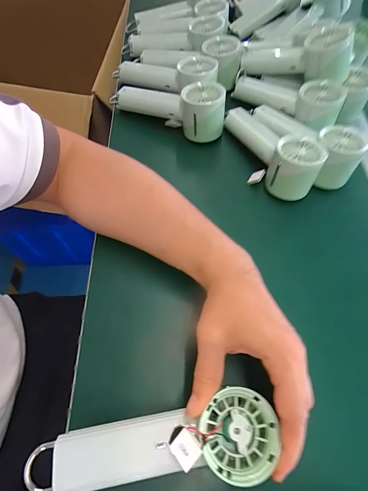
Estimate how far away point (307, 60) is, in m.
0.393
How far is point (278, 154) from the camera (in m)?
0.350
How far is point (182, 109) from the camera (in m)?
0.388
